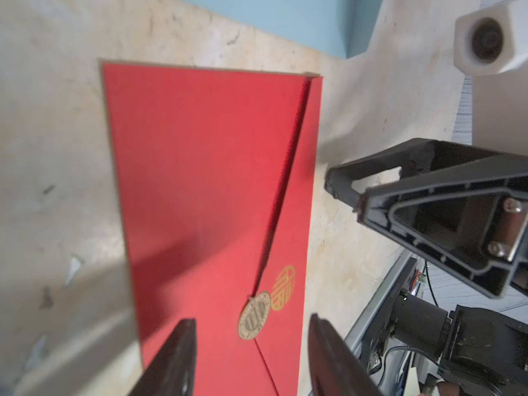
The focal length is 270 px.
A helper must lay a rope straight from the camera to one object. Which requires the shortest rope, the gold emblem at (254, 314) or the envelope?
the envelope
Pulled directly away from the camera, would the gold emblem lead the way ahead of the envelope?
yes
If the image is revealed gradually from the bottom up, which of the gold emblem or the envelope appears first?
the gold emblem
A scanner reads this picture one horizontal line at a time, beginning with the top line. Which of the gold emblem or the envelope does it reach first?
the envelope
